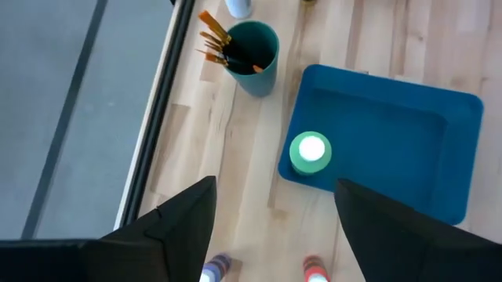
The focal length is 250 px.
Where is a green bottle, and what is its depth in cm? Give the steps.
Position in the image: (311, 146)
Edges: (289, 153), (331, 153)
Span in pixels = 331 − 289 = 42 px
Physical span ≈ 4.8 cm
Depth = focal length × physical span ÷ span in pixels = 250 × 4.8 ÷ 42 = 28.6 cm
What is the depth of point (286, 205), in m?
0.43
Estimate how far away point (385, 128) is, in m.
0.42
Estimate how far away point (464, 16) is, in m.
0.44
